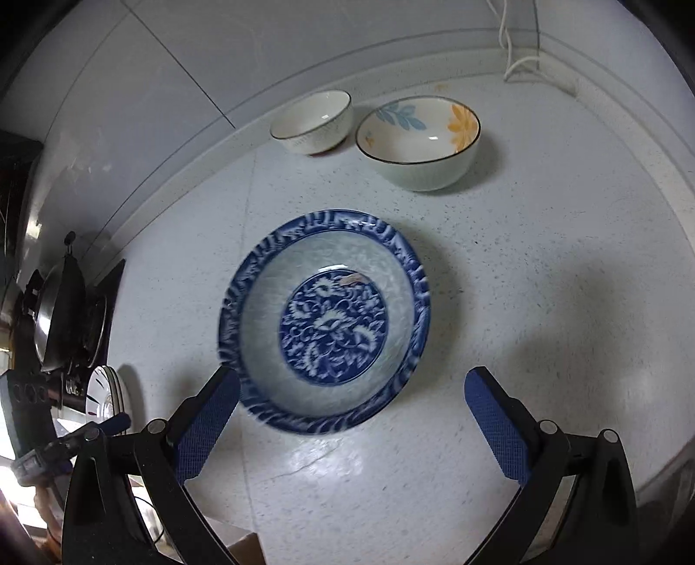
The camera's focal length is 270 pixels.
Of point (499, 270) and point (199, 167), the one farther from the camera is point (199, 167).
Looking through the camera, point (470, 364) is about 18 centimetres away.
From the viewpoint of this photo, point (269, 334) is 23 centimetres away.
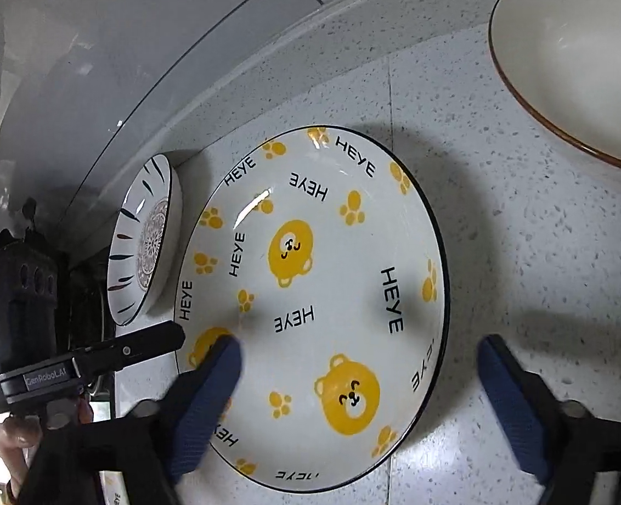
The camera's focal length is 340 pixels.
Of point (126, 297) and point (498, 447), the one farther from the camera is point (126, 297).
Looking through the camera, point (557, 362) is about 11 centimetres away.
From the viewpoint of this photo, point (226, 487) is 23 centimetres away.
